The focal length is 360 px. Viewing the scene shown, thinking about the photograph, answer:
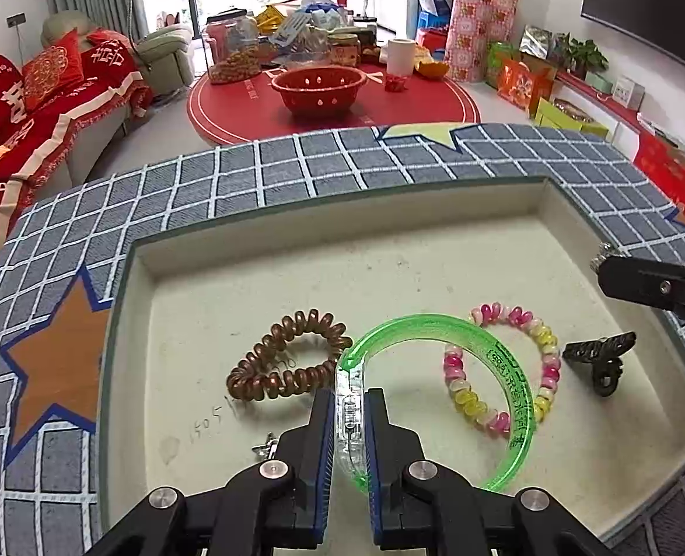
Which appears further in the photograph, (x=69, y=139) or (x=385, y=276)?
(x=69, y=139)

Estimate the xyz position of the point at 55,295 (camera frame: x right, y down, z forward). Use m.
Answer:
(-0.220, 0.008, 0.212)

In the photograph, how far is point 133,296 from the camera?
17.9 cm

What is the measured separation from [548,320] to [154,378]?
0.22 metres

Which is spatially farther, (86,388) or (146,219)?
(146,219)

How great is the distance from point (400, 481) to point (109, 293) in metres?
0.23

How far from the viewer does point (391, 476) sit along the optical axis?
7.3 cm

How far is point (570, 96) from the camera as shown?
1.56 m

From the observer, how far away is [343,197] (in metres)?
0.21

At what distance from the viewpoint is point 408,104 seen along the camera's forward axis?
693 millimetres

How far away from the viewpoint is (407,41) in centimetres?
80.2

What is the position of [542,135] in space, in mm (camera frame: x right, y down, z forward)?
(233, -173, 356)

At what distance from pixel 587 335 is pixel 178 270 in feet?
0.83

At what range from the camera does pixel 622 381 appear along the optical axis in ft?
0.51

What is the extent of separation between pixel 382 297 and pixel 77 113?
1.53 meters

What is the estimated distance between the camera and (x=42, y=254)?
24.7cm

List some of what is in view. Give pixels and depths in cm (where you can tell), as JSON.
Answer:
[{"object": "square cream tray", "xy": [347, 259], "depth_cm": 21.7}, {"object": "perforated red bowl", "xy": [318, 87]}, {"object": "tabletop", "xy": [324, 165], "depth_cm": 29.8}, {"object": "round red rug", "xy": [230, 107], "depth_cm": 72.5}, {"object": "brown coiled spiral hair tie", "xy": [283, 358]}, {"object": "translucent green plastic bangle", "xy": [440, 376]}]
